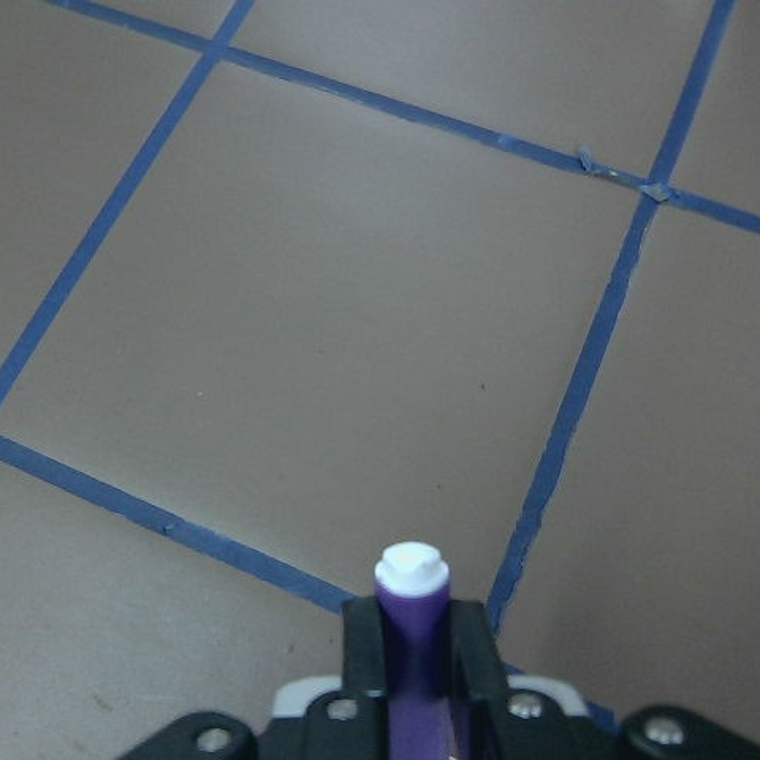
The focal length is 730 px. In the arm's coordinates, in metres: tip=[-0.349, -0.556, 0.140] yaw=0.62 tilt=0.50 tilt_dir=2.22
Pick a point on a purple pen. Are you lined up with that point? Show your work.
Purple pen: at (412, 573)
Where the gripper would land: (399, 663)
Error right in the picture ≈ -0.001 m
Error up in the picture ≈ 0.013 m
Picture right, in the arm's axes = (cos(yaw), sin(yaw)) = (cos(0.62), sin(0.62)) = (0.814, 0.581)
Picture up, in the arm's axes = (-sin(yaw), cos(yaw)) = (-0.581, 0.814)
Move = error right × picture right + error up × picture up = -0.001 × (0.814, 0.581) + 0.013 × (-0.581, 0.814) = (-0.008, 0.010) m
Goal = tip + move = (-0.349, -0.556) + (-0.008, 0.010) = (-0.357, -0.546) m
Distance to move = √((-0.008)² + 0.010²) = 0.013 m
Lined up (within 0.02 m)? 0.013 < 0.02, so yes
